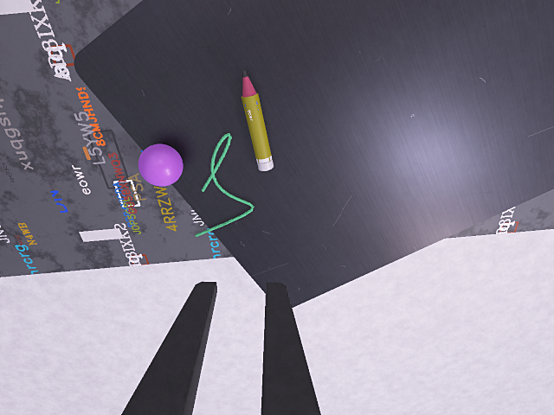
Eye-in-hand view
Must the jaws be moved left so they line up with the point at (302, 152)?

No

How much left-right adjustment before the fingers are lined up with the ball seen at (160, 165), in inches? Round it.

Estimate: 4 in left.

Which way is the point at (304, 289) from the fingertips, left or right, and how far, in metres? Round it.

Approximately 0.05 m right.

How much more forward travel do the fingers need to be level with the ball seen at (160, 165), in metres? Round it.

Around 0.18 m to go.

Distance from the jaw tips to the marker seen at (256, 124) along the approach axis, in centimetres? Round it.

About 21 cm.

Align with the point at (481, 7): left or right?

Hmm, right.

